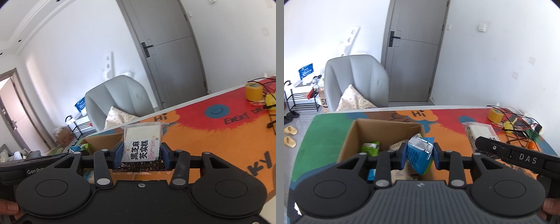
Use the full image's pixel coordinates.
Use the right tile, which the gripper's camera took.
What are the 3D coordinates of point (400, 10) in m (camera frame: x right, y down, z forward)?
(-0.267, -1.468, 1.340)

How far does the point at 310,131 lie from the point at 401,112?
1.212ft

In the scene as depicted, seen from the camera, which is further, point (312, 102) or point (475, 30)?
point (312, 102)

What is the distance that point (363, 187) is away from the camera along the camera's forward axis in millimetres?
53

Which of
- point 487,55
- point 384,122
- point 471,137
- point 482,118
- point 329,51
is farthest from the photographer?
point 329,51

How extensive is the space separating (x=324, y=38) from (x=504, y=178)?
208.7 centimetres

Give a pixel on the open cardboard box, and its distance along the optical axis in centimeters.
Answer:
(356, 136), 27.2 centimeters

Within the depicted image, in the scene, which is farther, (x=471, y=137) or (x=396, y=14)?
(x=396, y=14)

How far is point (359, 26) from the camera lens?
129.0 centimetres

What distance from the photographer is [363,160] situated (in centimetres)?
8.3

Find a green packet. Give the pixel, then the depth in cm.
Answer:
(371, 148), 27.8 cm

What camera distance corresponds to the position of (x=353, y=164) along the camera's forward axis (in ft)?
0.27

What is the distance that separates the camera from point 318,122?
0.37 meters

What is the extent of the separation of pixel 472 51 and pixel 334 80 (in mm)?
1332

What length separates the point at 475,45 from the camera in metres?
1.14

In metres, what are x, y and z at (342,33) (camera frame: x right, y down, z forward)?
(-1.056, -1.114, 1.253)

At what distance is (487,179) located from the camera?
57 mm

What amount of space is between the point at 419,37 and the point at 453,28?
0.53m

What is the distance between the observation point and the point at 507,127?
0.53 m
